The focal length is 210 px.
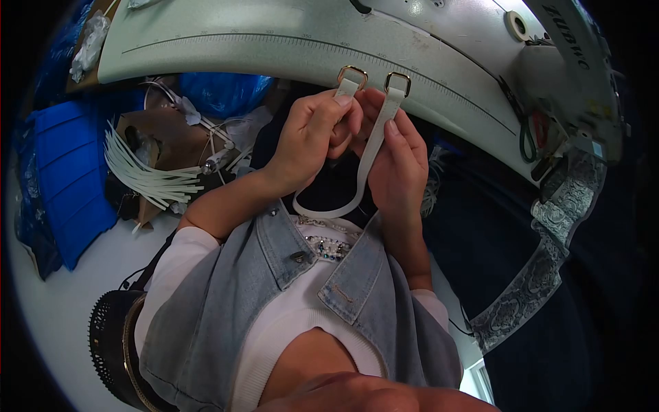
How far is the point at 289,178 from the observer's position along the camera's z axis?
0.623ft

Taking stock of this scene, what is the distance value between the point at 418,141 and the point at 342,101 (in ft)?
0.294

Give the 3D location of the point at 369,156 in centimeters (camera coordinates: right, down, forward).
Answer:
(4.5, -5.5, 22.5)

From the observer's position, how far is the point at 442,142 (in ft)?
2.426

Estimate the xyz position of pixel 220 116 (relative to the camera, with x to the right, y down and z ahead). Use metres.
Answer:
(-0.515, -0.427, 0.837)

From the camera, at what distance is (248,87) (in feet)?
2.351

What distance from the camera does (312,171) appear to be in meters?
0.188

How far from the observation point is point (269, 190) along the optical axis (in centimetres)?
21.1

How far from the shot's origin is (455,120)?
0.854 feet

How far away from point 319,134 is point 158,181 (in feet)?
2.618

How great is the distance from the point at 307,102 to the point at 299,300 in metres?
0.195

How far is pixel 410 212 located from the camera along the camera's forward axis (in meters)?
0.224

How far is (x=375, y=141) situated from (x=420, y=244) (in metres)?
0.174

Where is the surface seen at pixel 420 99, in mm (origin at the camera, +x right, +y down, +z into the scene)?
(127, -149, 245)

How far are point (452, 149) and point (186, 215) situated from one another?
0.928m

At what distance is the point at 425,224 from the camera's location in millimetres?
1073

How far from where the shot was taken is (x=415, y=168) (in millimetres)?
190

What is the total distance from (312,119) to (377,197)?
4.78 inches
